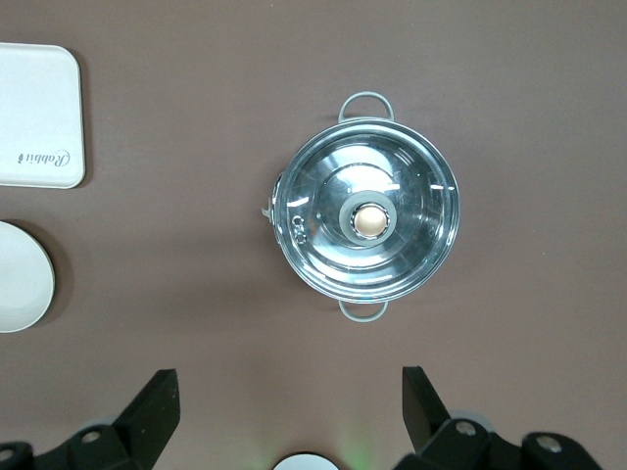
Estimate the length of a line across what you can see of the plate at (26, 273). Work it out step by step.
Physical span ≈ 16.6 cm
Edges: (26, 233), (26, 327)
Span in the image = 327 - 233 = 94 px
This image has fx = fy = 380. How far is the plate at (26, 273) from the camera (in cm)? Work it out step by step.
Depth = focal length · physical span / span in the image = 380 · 16.6 / 94 = 67.1 cm
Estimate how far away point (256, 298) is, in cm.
65.4
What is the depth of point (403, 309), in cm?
64.9
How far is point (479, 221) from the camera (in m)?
0.62
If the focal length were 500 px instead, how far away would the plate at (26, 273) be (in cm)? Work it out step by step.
Depth = focal length · physical span / span in the image = 500 · 16.6 / 94 = 88.3 cm
